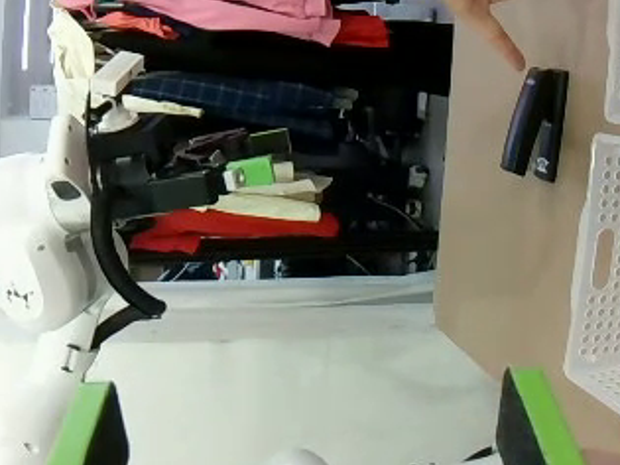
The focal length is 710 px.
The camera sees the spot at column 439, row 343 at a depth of 2.09 m.
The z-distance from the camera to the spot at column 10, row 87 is 5.09 m.
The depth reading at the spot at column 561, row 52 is 0.71 m.
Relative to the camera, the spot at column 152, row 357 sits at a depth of 1.87 m.
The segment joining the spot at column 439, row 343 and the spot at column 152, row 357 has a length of 0.84 m.
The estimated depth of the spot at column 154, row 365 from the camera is 1.87 m.
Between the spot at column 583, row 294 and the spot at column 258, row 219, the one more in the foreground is the spot at column 583, row 294.
